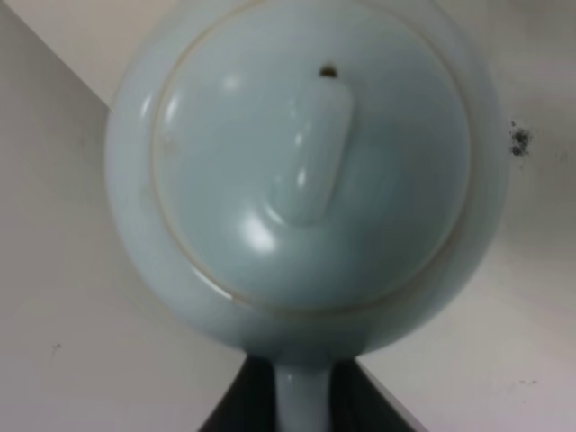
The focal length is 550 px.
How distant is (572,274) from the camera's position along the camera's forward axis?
19.5 centimetres

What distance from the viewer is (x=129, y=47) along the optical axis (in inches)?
11.35

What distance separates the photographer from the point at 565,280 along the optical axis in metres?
0.20

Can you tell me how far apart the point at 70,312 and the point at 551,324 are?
25.6 centimetres

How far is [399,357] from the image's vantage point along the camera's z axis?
0.31 metres

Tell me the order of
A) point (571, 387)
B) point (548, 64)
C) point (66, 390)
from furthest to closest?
point (66, 390)
point (571, 387)
point (548, 64)

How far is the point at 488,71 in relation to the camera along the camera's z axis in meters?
0.16

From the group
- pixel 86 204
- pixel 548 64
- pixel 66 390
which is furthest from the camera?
pixel 86 204

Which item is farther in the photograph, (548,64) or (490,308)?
(490,308)

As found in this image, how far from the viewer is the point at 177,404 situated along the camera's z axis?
0.33 m

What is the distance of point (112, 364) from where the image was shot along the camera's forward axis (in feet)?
1.06

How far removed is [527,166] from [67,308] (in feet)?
0.87

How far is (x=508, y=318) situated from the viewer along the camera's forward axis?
0.23 m

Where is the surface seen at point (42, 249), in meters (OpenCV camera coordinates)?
(-0.151, 0.022, 0.341)

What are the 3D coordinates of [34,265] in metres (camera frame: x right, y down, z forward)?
(-0.152, 0.030, 0.334)

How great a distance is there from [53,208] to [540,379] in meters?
0.30

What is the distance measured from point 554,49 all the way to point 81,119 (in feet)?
1.03

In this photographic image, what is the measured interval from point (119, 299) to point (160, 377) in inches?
2.14

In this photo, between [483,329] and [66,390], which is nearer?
[483,329]

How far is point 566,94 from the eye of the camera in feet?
0.50

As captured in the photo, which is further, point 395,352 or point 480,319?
point 395,352

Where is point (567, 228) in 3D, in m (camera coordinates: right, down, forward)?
(0.093, 0.004, 0.183)

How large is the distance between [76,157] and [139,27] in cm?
13.5
